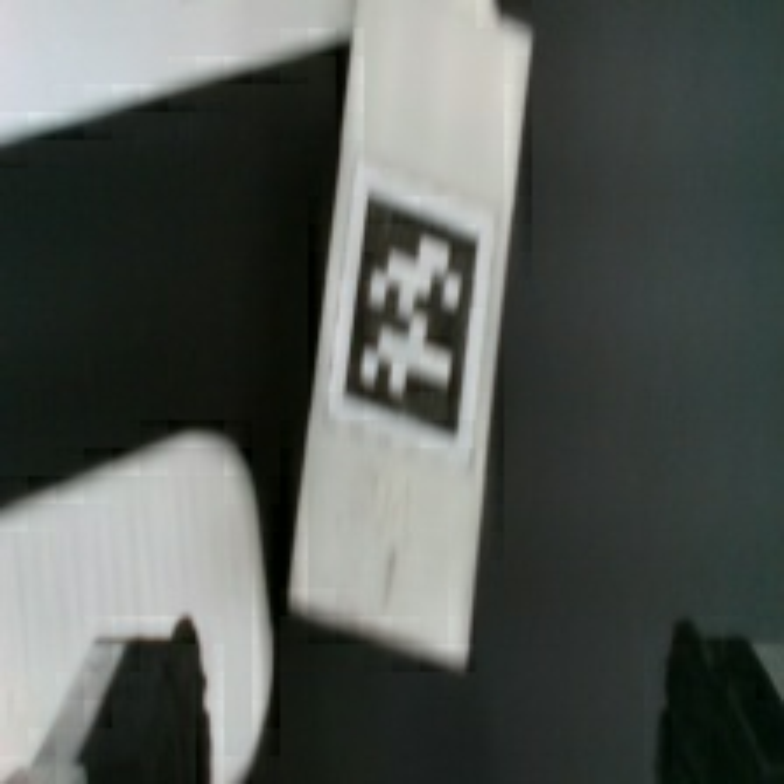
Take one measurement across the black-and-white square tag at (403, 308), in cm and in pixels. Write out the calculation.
Physical size ~ 2.4 cm
Opposite edges: (341, 301), (480, 318)
Size in the image = sqrt((480 - 341)**2 + (318 - 301)**2) = 140 px
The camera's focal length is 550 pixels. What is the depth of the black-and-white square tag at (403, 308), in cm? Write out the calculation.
Distance from the camera = focal length * physical size / size in the image = 550 * 2.4 / 140 = 9.4 cm
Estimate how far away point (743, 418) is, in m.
0.131
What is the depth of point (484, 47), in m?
0.097
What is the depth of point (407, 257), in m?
0.095
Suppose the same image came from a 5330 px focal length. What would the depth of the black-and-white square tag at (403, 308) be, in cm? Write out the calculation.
Distance from the camera = focal length * physical size / size in the image = 5330 * 2.4 / 140 = 91.4 cm
